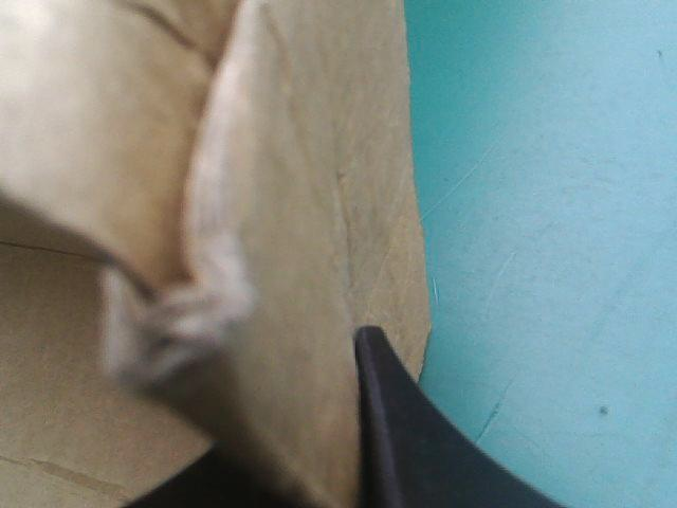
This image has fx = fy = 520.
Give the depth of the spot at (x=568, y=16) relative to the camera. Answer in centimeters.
about 25.9 centimeters

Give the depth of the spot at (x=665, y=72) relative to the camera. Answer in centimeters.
about 22.8 centimeters

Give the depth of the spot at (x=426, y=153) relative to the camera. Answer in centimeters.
about 24.7 centimeters

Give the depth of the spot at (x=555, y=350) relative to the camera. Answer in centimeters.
about 19.6 centimeters

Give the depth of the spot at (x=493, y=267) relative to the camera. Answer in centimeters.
about 21.6 centimeters

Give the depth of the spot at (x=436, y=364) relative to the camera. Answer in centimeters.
about 20.6 centimeters

